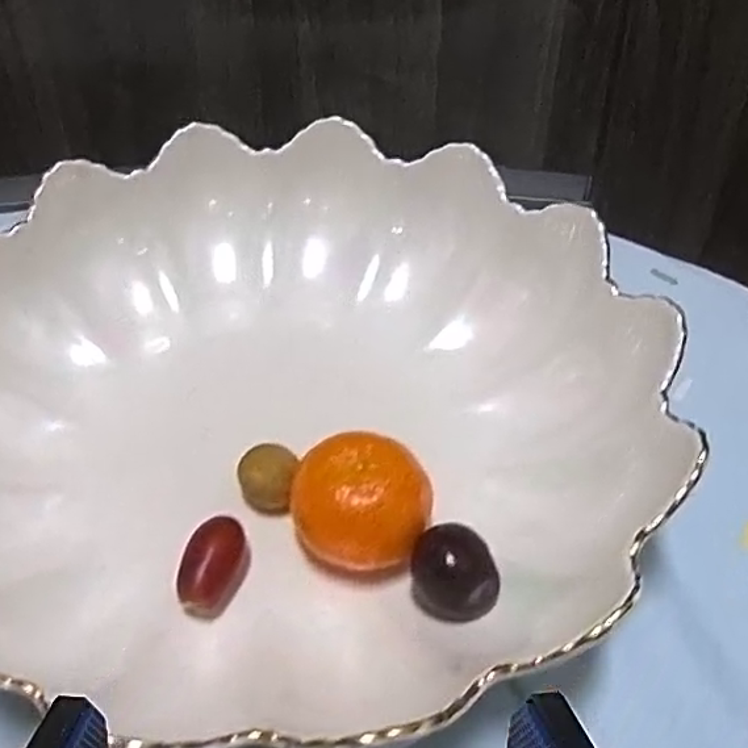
[request] From this view, does the dark cherry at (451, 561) appear wider than 1.4cm? True or false?
[reply] true
[request] Which horizontal direction does the dark cherry take toward the white scalloped bowl at (86, 377) in this image, right or left?
[reply] left
[request] In image coordinates, must the dark cherry move up or down to reach the white scalloped bowl at (86, 377)?
[reply] up
